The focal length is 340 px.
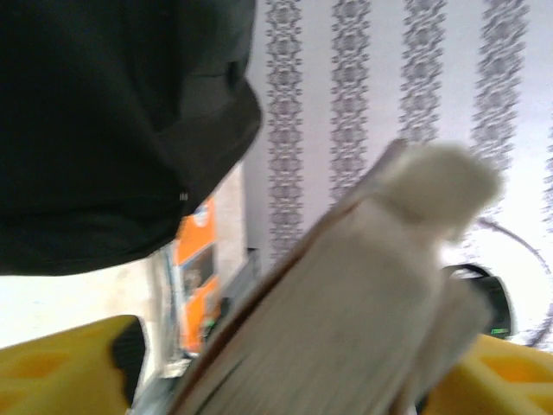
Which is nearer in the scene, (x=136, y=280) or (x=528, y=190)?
(x=136, y=280)

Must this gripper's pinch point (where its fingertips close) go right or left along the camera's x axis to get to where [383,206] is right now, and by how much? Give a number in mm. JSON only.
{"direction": "right", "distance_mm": 24}

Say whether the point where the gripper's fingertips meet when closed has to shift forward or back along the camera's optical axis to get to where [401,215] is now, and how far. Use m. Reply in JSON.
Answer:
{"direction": "back", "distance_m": 0.020}

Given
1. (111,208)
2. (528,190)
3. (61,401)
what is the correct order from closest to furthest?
(61,401) < (111,208) < (528,190)

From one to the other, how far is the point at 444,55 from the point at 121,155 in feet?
2.17

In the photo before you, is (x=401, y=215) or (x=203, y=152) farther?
(x=203, y=152)

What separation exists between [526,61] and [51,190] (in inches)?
30.14

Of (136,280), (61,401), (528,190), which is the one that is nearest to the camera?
(61,401)

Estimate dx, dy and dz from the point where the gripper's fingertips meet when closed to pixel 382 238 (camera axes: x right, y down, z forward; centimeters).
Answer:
(2.2, -2.8, -2.3)

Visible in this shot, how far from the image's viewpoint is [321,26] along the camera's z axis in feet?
2.19

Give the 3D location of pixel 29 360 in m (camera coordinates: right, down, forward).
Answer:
(-0.051, 0.032, 0.072)

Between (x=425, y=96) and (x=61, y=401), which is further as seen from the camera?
(x=425, y=96)

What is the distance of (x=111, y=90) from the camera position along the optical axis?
0.542 feet

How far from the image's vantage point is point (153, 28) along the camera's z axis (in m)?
0.18

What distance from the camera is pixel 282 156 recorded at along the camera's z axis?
0.74 m

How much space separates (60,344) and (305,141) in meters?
0.68

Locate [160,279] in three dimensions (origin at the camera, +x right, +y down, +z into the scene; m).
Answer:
(-0.118, 0.074, 0.362)

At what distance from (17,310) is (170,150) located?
13.7 cm

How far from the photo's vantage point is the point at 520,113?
2.050 ft

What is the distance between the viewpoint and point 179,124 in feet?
0.73

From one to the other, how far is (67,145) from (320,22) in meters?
0.64

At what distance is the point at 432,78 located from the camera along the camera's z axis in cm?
64.6

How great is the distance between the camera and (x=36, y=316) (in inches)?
8.71

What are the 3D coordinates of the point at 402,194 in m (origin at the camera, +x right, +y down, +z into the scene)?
(0.029, -0.003, 0.075)

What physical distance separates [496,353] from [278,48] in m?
0.72

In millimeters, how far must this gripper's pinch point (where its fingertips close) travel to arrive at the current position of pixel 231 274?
530

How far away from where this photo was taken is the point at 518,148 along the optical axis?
25.10 inches
